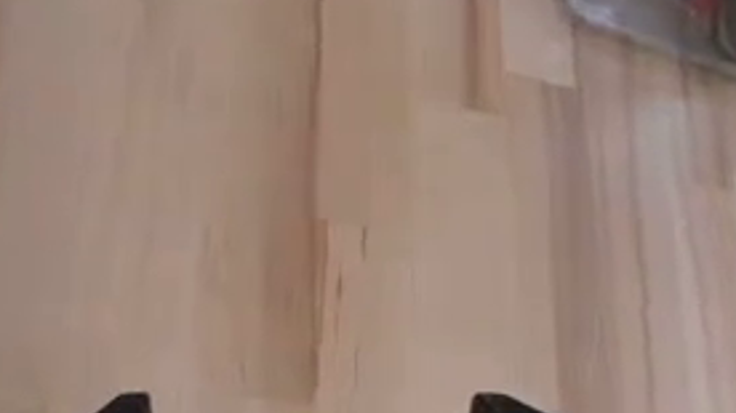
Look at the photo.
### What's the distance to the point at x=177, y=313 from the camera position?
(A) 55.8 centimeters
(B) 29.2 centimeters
B

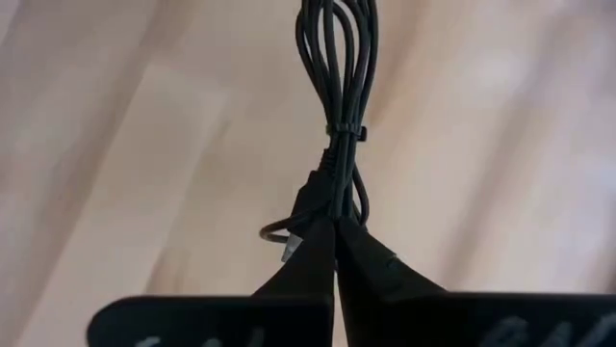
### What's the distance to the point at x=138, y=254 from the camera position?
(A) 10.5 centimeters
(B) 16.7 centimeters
B

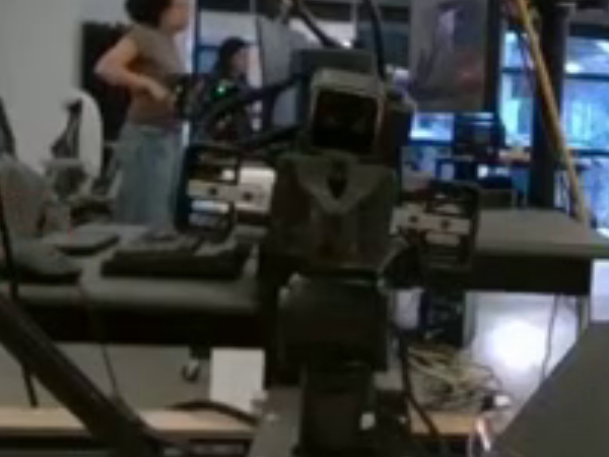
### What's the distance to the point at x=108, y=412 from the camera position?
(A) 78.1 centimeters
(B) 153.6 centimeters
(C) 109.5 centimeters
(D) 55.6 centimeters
A

